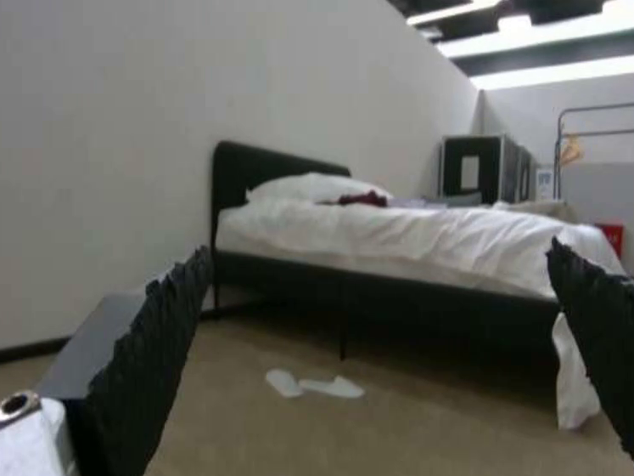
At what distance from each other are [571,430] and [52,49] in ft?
7.83

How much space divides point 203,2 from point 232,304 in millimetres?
1340

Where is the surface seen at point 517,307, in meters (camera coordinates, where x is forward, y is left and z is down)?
(1.427, -0.712, 0.185)

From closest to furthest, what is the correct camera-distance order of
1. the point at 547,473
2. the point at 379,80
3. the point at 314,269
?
1. the point at 547,473
2. the point at 314,269
3. the point at 379,80

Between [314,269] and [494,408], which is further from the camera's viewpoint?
[314,269]

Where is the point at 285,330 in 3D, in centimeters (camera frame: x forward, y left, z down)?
(239.8, 17.8, 39.9)

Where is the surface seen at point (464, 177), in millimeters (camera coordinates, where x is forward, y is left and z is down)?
(4881, -1759, -541)

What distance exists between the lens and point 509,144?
15.753 feet

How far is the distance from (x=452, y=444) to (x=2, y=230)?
1.87m

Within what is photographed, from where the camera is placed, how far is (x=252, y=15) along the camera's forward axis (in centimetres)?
278.5

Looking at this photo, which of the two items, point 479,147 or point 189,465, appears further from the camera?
point 479,147

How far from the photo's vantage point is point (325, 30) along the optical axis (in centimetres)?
334.8

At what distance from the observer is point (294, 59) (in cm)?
309.2

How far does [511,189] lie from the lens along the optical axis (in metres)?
4.93

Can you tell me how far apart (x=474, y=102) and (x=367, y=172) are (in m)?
2.88

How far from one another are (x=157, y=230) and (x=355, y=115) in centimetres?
197.6

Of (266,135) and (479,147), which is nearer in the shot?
(266,135)

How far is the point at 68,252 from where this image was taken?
6.564 ft

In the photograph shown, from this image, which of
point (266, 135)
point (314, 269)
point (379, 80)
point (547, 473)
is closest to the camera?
point (547, 473)

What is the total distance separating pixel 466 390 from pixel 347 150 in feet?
7.46

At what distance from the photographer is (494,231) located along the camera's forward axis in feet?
4.94

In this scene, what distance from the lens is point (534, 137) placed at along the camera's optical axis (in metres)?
5.54

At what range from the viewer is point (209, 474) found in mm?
1104
